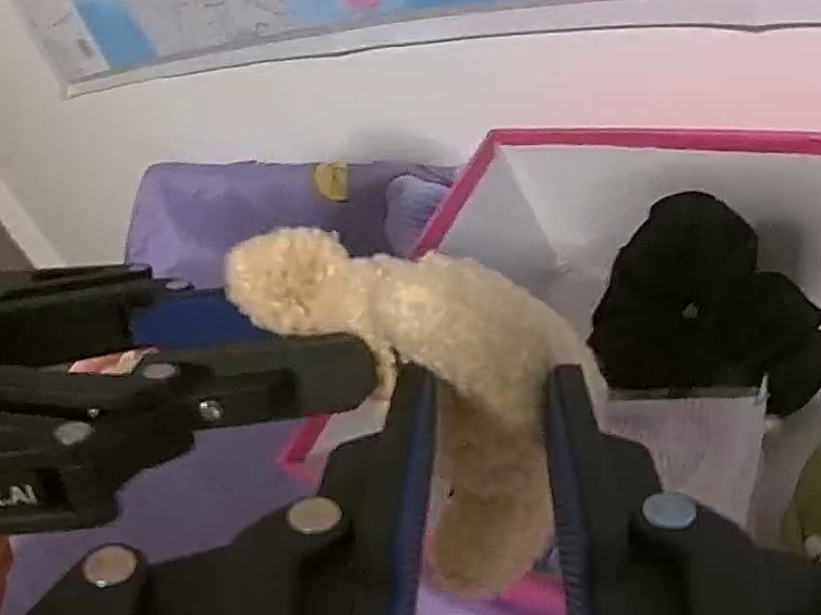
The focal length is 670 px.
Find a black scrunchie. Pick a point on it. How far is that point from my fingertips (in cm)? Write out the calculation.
Where the fingertips would meet: pixel (491, 403), depth ≈ 12.9 cm
Black scrunchie: pixel (685, 314), depth ≈ 25.9 cm
Ahead = object depth - fingertip depth = 25.9 - 12.9 = 13.0 cm
Right of the fingertips ≈ 7.9 cm
Down from the fingertips ≈ 0.2 cm
Total distance = √(ahead² + right² + down²) = √(13.0² + 7.9² + 0.2²) = 15.2 cm
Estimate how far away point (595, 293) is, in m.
0.338
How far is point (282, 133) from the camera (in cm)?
46.8
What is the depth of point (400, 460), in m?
0.091
